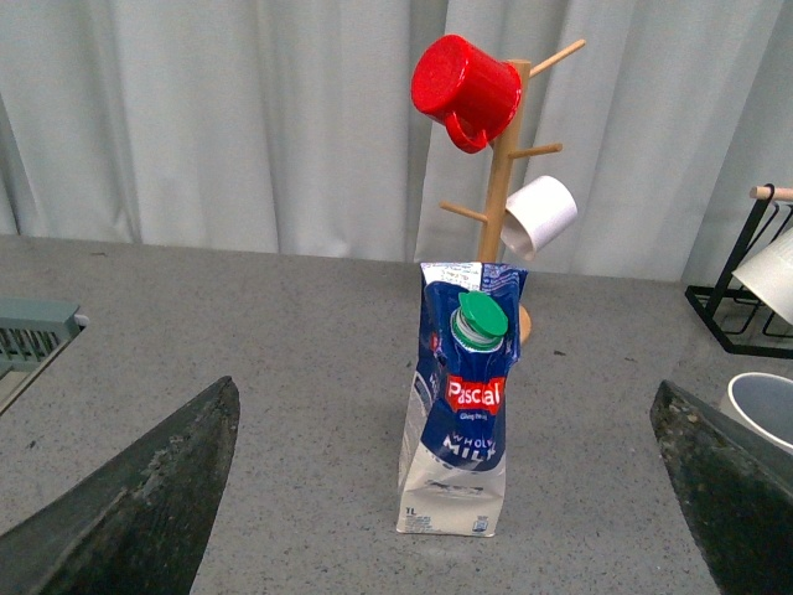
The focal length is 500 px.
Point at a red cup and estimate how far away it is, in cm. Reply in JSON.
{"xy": [464, 77], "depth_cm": 38.8}
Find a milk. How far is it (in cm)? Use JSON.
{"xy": [456, 433], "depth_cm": 27.7}
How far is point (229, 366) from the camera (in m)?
0.513
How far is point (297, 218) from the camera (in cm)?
70.1
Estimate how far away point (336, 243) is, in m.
0.714
